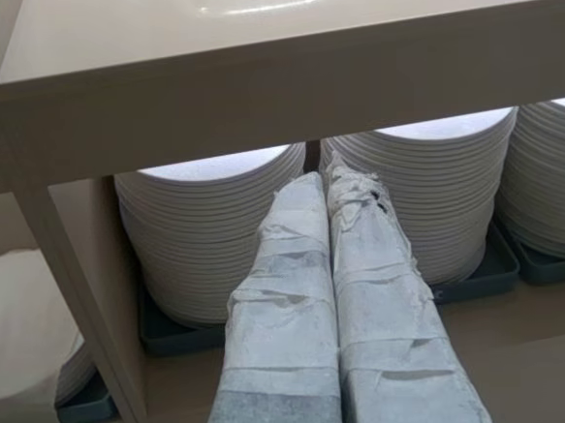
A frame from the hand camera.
direct distance the surface at <114, 377>–the surface at <181, 384>:
4.9 in.
camera-nearest of the surface at <401, 131> and the surface at <181, 384>:
The surface at <401, 131>.
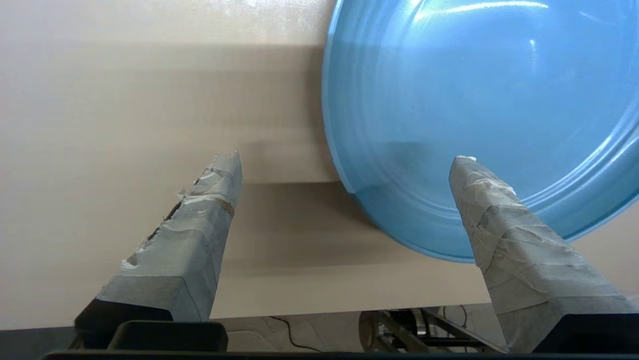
direct distance the surface at <384, 327>–the surface at <305, 278>:
26.5 in.
camera-nearest of the surface at <369, 288> and the surface at <384, 327>:
The surface at <369, 288>.
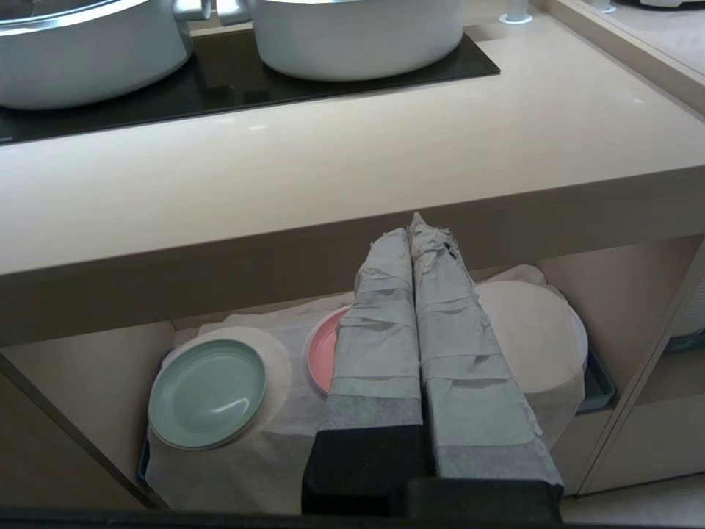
direct distance the surface at <572, 24>–the surface at <391, 48>:
13.1 in.
camera-nearest of the surface at <391, 48> and the surface at <57, 300>:
The surface at <57, 300>.
